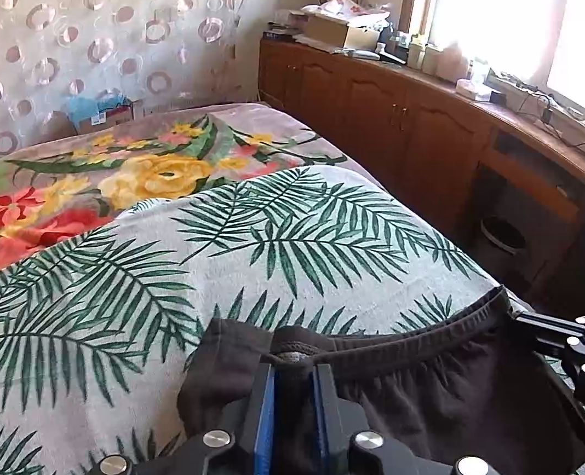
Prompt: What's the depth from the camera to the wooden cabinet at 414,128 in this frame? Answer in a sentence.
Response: By my estimate, the wooden cabinet at 414,128 is 48.3 inches from the camera.

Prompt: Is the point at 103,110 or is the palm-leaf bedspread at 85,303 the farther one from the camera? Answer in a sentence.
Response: Between the point at 103,110 and the palm-leaf bedspread at 85,303, the more distant from the lens is the point at 103,110.

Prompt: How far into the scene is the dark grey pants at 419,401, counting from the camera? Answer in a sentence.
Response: The dark grey pants at 419,401 are at a depth of 5.3 inches.

